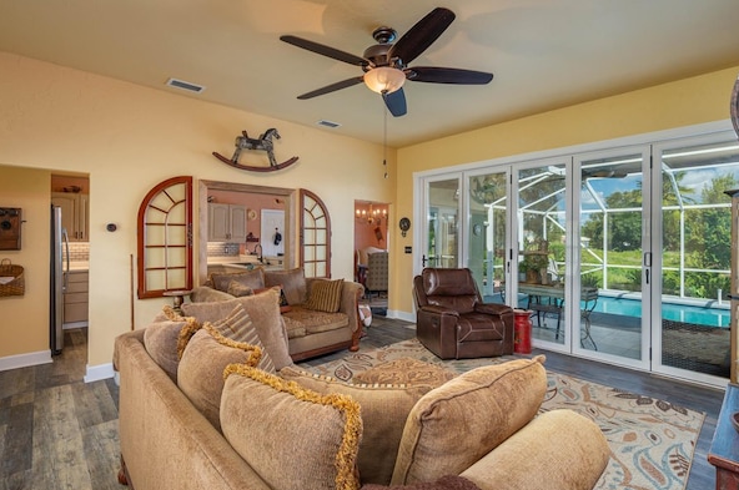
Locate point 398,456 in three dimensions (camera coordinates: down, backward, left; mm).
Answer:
(534, -896, -74)

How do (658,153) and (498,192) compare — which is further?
(498,192)

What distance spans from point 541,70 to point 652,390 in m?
3.10

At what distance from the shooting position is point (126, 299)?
3.75 meters

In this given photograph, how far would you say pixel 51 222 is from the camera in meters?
4.01

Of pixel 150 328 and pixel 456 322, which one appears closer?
pixel 150 328

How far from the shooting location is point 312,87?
377 centimetres

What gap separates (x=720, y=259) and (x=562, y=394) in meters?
2.00

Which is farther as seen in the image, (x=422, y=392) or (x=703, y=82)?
(x=703, y=82)

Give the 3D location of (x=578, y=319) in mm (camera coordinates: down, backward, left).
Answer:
(884, -4193, -2472)

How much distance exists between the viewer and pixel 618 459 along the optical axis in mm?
2204

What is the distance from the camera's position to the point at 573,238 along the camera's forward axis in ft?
13.8

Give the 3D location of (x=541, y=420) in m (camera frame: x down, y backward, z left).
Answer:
(0.55, -1.12, -0.54)

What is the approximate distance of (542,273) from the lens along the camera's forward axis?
454 centimetres

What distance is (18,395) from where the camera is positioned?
310 cm

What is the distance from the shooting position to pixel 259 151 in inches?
184

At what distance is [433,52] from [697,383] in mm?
3914

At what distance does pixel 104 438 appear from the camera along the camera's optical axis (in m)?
2.47

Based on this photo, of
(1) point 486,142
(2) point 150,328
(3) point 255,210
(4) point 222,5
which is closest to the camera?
(2) point 150,328

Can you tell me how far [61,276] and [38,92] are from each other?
1.98 metres

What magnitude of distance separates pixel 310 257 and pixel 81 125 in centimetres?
292

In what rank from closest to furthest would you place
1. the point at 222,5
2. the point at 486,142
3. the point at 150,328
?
1. the point at 150,328
2. the point at 222,5
3. the point at 486,142

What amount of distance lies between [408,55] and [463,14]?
57 centimetres
